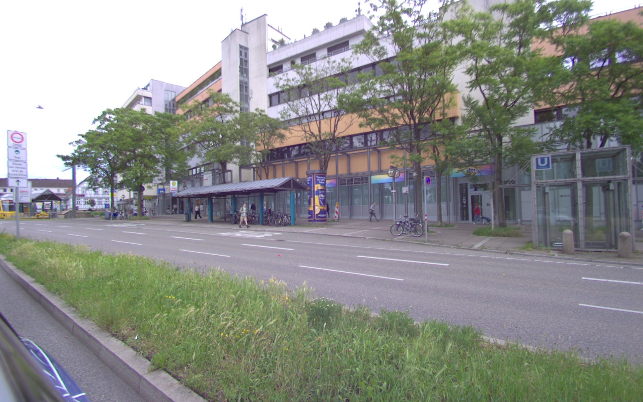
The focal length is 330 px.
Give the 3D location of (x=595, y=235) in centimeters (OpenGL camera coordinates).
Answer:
(1288, -157, -1541)

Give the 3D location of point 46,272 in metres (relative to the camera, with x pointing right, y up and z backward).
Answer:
(-5.20, -1.36, -6.43)

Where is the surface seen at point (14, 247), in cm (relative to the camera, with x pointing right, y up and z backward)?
(-884, -134, -979)

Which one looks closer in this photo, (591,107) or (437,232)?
(591,107)

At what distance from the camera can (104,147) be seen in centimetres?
3829

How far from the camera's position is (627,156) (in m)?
11.6

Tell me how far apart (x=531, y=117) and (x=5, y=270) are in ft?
105

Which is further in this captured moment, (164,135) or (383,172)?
(164,135)

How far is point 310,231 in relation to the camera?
2166cm

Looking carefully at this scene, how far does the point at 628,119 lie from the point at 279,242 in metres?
14.9

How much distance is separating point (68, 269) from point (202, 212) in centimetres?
3958

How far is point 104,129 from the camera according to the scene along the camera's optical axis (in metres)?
41.4

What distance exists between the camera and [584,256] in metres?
10.8

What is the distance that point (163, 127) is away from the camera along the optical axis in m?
38.2

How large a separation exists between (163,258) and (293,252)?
14.3 ft

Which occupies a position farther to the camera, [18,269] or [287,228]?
[287,228]

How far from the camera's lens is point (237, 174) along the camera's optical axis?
4402 cm

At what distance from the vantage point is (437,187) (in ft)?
78.1

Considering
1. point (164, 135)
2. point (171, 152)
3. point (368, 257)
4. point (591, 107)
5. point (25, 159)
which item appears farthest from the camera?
point (164, 135)

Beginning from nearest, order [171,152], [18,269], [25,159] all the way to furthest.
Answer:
[18,269]
[25,159]
[171,152]

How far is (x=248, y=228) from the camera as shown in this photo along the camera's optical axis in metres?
25.8

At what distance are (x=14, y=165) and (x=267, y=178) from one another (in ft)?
71.8

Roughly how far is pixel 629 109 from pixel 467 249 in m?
7.78
